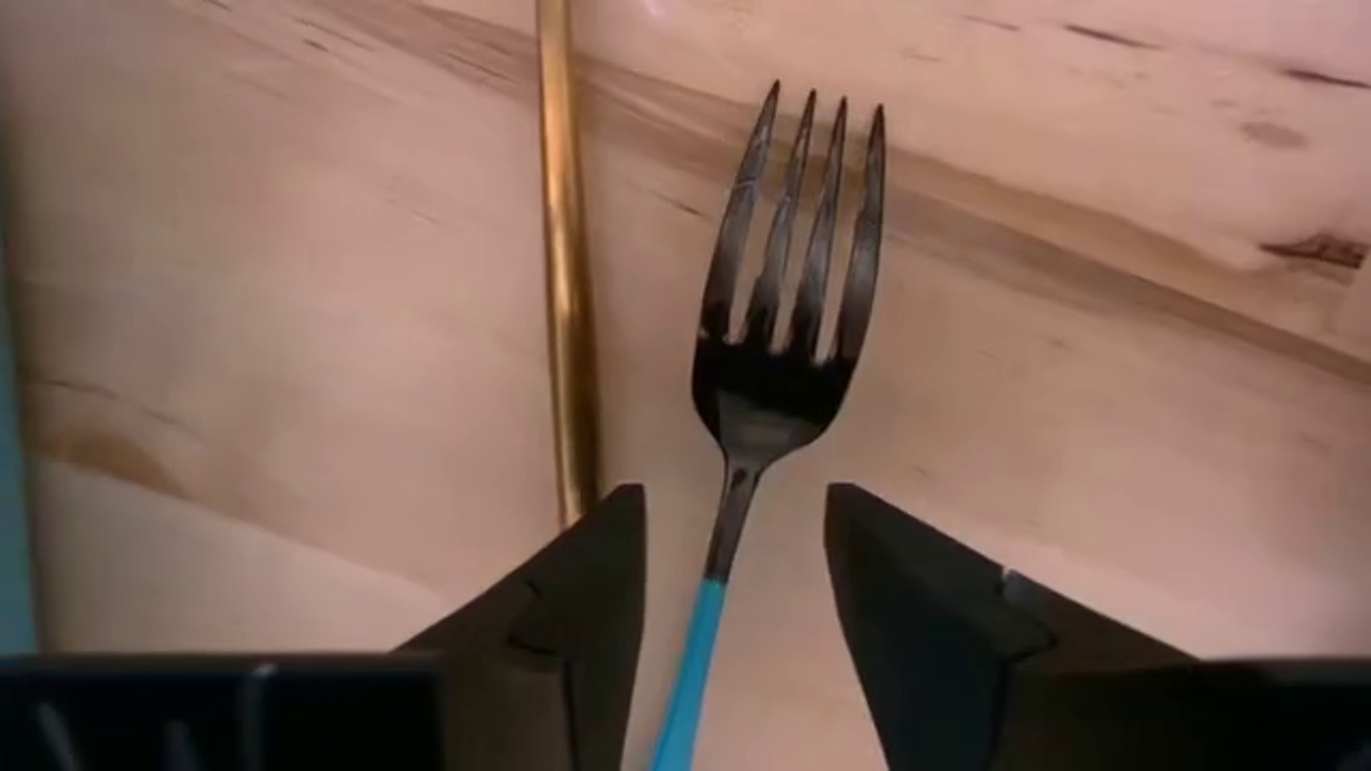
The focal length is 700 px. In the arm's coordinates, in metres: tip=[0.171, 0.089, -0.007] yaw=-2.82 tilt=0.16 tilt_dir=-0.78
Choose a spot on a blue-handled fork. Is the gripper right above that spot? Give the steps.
Blue-handled fork: pixel (755, 407)
Going straight down, the gripper lands at: (748, 498)
Offset right in the image ≈ 0.001 m
Offset up in the image ≈ 0.015 m
Image right, in the arm's axes = (cos(yaw), sin(yaw)) = (cos(-2.82), sin(-2.82)) = (-0.949, -0.316)
Image up, in the arm's axes = (-sin(yaw), cos(yaw)) = (0.316, -0.949)
Move = offset right * image right + offset up * image up = 0.001 * (-0.949, -0.316) + 0.015 * (0.316, -0.949) = (0.004, -0.015) m
New position = tip + move = (0.171, 0.089) + (0.004, -0.015) = (0.175, 0.074) m
Distance to move = sqrt(0.004^2 + (-0.015)^2) = 0.016 m
Lined up (within 0.02 m)? 0.016 < 0.02, so yes
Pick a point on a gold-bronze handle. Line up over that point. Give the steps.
Gold-bronze handle: pixel (568, 258)
Going straight down, the gripper lands at: (748, 498)
Offset right in the image ≈ -0.029 m
Offset up in the image ≈ 0.038 m
Image right, in the arm's axes = (cos(yaw), sin(yaw)) = (cos(-2.82), sin(-2.82)) = (-0.949, -0.316)
Image up, in the arm's axes = (-sin(yaw), cos(yaw)) = (0.316, -0.949)
Move = offset right * image right + offset up * image up = -0.029 * (-0.949, -0.316) + 0.038 * (0.316, -0.949) = (0.040, -0.027) m
New position = tip + move = (0.171, 0.089) + (0.040, -0.027) = (0.211, 0.062) m
Distance to move = sqrt(0.040^2 + (-0.027)^2) = 0.048 m
Lined up already (within 0.02 m)? 0.048 >= 0.02, so no
